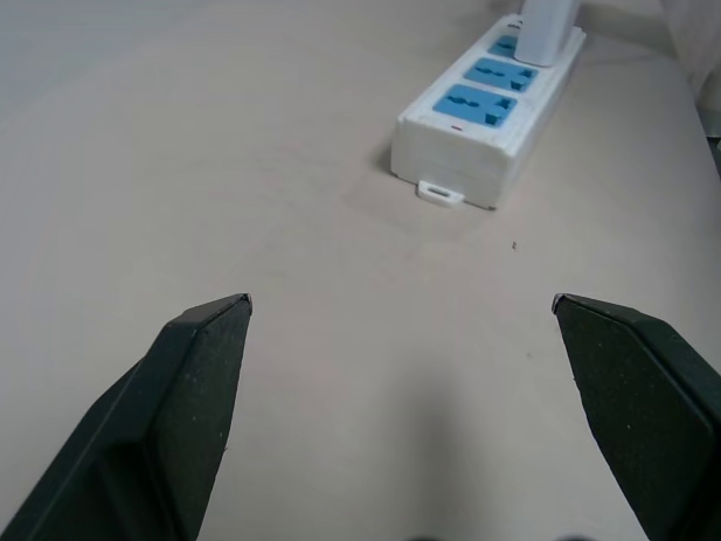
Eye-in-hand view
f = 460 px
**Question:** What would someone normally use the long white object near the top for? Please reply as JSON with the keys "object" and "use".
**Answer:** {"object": "power strip", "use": "supplying electricity to several plugged-in devices"}

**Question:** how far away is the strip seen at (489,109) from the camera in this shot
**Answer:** approximately 21.5 cm

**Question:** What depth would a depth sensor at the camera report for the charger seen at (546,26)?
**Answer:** approximately 24.3 cm

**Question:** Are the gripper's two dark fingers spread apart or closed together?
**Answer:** Spread apart

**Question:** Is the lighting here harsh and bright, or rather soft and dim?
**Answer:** The lighting is rather soft and dim.

